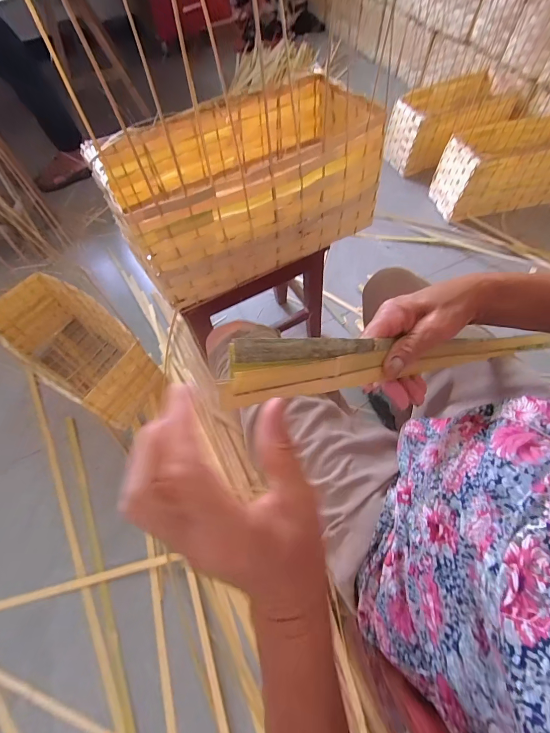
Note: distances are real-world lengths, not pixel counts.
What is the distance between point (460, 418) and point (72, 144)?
1805mm

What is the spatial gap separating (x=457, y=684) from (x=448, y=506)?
0.121 metres

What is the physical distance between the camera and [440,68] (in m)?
1.413

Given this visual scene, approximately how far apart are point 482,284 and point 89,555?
35.85 inches

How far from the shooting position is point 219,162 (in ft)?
1.965

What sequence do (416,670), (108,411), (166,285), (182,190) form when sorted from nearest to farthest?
(416,670)
(166,285)
(182,190)
(108,411)

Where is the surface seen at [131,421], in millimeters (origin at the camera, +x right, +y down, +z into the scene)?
(-378, 144, 856)

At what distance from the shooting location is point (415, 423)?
0.417m

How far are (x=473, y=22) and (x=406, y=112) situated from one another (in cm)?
49.4

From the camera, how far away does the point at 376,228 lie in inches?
46.60

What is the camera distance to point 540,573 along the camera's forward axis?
0.185m

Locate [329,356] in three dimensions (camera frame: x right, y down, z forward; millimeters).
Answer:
(44, -8, 265)

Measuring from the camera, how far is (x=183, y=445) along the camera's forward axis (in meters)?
0.159

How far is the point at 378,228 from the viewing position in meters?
1.183

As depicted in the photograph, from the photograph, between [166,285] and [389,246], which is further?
[389,246]

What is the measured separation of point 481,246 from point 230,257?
94.6 centimetres

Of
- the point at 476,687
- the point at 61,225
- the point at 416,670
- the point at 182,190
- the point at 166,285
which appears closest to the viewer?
the point at 476,687

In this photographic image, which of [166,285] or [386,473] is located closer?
[386,473]

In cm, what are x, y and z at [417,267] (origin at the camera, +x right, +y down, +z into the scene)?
(47.8, -33.2, 109.4)

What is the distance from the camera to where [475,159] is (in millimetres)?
978

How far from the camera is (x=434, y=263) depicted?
107.9 cm

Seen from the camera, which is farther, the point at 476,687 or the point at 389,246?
the point at 389,246

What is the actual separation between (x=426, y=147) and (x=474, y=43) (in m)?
0.496
